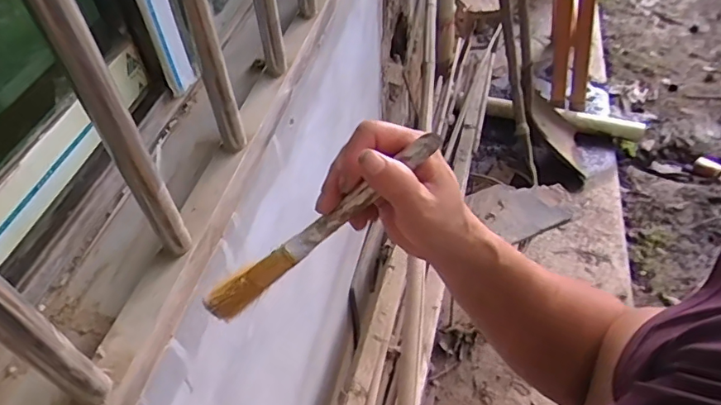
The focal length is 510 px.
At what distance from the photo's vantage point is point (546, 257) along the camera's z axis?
1.71 m

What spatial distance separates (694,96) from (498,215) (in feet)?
4.75

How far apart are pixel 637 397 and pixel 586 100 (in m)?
2.20

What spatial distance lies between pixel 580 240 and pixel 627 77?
109.8 centimetres

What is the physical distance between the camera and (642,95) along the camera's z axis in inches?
91.09

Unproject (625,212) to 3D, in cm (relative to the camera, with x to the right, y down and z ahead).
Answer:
(95.5, 3.4, 183.8)

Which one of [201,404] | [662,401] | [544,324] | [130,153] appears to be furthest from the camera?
[201,404]

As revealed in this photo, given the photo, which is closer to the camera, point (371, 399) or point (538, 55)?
point (371, 399)

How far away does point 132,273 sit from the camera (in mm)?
443

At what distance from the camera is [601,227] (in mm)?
1729

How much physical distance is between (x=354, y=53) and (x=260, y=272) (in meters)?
0.65

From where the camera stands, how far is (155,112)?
54.1 cm

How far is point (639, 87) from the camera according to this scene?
7.690 ft

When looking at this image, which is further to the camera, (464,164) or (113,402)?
(464,164)

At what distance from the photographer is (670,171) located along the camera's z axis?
6.651 feet

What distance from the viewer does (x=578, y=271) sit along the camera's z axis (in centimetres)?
167.3

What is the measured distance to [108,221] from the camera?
0.46 meters

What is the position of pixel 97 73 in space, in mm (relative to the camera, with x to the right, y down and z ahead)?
(-147, -72, 284)

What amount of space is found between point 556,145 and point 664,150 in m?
0.55

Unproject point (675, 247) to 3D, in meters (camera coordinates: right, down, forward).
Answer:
(1.116, 0.159, 1.805)

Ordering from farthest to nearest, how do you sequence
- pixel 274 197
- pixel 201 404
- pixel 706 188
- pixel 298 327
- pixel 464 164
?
pixel 706 188 > pixel 464 164 > pixel 298 327 > pixel 274 197 > pixel 201 404

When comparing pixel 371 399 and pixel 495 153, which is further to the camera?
pixel 495 153

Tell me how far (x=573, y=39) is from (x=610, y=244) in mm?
920
